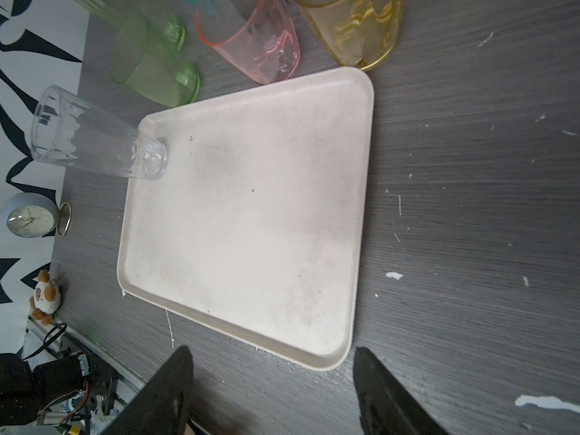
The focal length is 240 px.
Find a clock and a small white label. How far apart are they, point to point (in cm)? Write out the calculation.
Clock: pixel (29, 218), depth ≈ 49.5 cm
Small white label: pixel (51, 417), depth ≈ 38.1 cm
Gap in the image plane ≈ 32.8 cm
Depth gap = 49.5 − 38.1 = 11.4 cm
Straight-line distance = √(gap in the image plane² + depth gap²) = √(32.8² + 11.4²) = 34.7 cm
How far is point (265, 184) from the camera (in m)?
0.28
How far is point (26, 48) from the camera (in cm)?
53.5
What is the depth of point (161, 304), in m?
0.34
